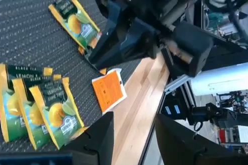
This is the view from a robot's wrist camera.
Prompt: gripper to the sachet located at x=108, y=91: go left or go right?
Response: left

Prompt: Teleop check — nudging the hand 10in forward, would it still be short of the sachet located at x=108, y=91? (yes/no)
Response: no

